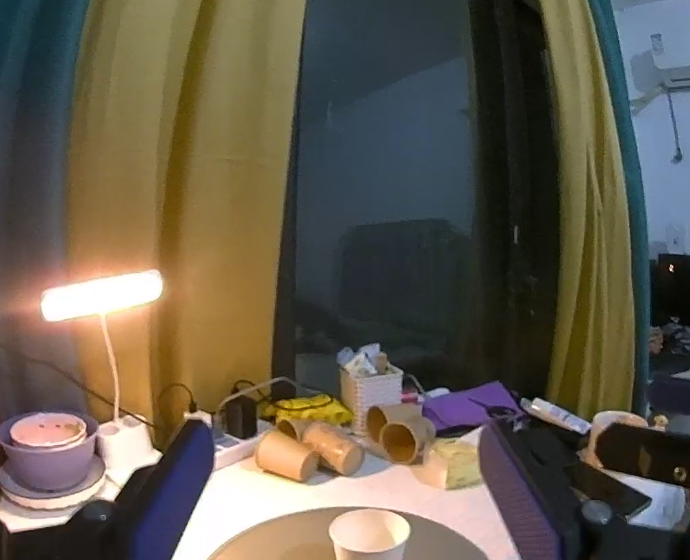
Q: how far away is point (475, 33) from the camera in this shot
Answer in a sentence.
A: The depth of point (475, 33) is 127.2 cm.
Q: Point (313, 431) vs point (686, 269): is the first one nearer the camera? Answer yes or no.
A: Yes.
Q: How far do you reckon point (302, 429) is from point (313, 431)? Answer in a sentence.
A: From point (302, 429) to point (313, 431) it is 1.9 cm.
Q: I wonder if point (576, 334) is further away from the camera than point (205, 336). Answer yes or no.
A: Yes.
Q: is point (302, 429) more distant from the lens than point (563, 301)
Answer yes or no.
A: No.
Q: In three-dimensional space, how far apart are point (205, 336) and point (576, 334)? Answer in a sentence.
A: Measured point to point, point (205, 336) and point (576, 334) are 109.5 cm apart.
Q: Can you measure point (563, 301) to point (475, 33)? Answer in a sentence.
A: Measured in 3D, the distance from point (563, 301) to point (475, 33) is 98.0 cm.
